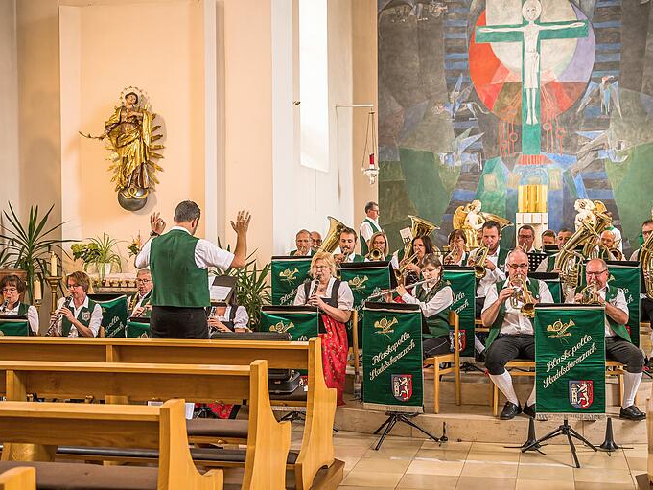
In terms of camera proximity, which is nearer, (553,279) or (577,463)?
(577,463)

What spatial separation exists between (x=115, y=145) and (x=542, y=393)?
589 centimetres

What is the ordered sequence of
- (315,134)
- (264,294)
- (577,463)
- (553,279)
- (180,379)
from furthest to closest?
(315,134) → (264,294) → (553,279) → (577,463) → (180,379)

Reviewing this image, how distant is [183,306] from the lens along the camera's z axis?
19.5ft

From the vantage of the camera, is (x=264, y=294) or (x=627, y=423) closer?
(x=627, y=423)

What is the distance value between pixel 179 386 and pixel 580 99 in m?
14.9

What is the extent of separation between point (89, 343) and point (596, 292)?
3.83 meters

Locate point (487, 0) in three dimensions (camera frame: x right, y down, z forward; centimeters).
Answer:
(327, -496, 1803)

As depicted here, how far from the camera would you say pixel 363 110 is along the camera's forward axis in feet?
59.3

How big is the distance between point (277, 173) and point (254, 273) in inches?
60.7

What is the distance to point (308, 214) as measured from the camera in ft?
46.5

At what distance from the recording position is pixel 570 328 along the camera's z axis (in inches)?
247

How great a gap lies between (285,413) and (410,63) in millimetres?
12100

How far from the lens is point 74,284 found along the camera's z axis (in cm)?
732

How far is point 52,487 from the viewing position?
10.0 ft

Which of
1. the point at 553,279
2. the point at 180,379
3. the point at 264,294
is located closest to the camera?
the point at 180,379

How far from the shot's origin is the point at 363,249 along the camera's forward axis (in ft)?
37.4

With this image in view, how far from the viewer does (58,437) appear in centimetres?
300

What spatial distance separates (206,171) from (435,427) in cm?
454

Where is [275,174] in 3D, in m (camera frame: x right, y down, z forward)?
(-0.59, -0.82, 10.35)

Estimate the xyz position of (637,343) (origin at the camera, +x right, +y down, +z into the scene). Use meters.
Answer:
(2.62, 0.83, 7.48)

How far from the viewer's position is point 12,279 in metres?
7.32

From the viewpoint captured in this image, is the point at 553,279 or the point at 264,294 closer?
the point at 553,279
